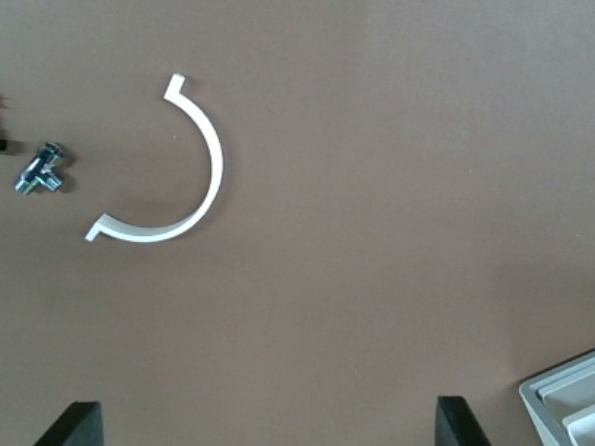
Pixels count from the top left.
<question>How far back from the lens is pixel (280, 85)?
A. 0.563 meters
B. 4.525 meters
C. 1.127 meters
D. 2.258 meters</question>
<answer>A</answer>
<question>What's the 3D distance pixel (480, 344) to pixel (168, 147)?
A. 1.408 meters
B. 0.932 meters
C. 0.408 meters
D. 0.617 meters</question>
<answer>C</answer>
<question>depth of pixel (481, 178)
A. 0.322 meters
B. 0.176 meters
C. 0.589 meters
D. 1.077 meters</question>
<answer>C</answer>
<question>Report the point-to-point distance between pixel (382, 225) and pixel (174, 127).
A. 0.064 meters
B. 0.467 meters
C. 0.240 meters
D. 0.124 meters</question>
<answer>C</answer>
<question>Distance of pixel (480, 344) from the lens?
A. 0.644 meters
B. 0.346 meters</question>
<answer>A</answer>
<question>Tell me how far into the scene pixel (174, 127) sits, measured from the camera.
A. 0.575 meters
B. 1.209 meters</question>
<answer>A</answer>
